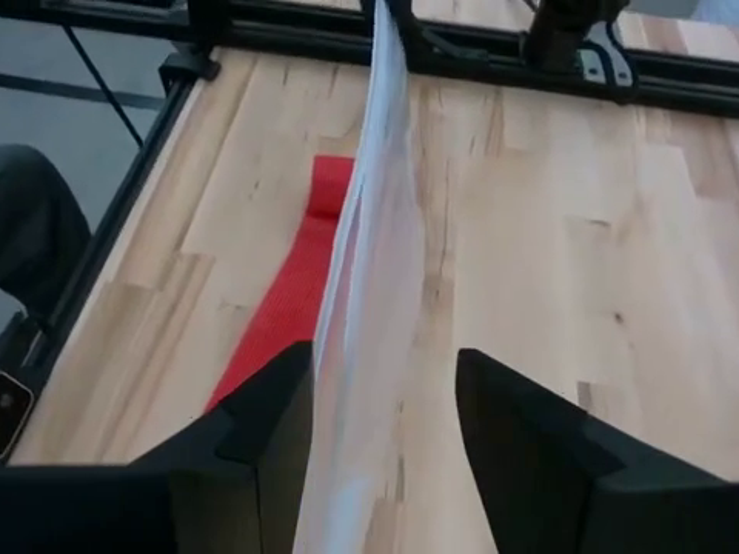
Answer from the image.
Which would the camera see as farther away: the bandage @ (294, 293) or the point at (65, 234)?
I'd go with the point at (65, 234).
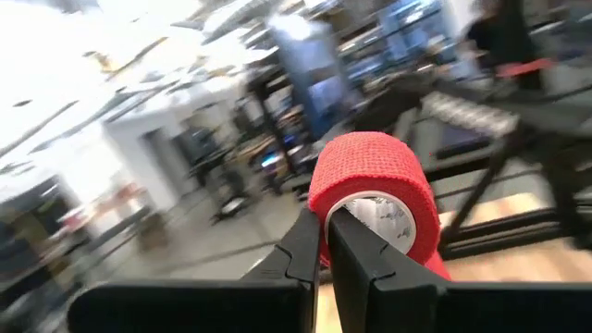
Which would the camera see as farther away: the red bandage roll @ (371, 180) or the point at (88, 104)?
I'd go with the point at (88, 104).
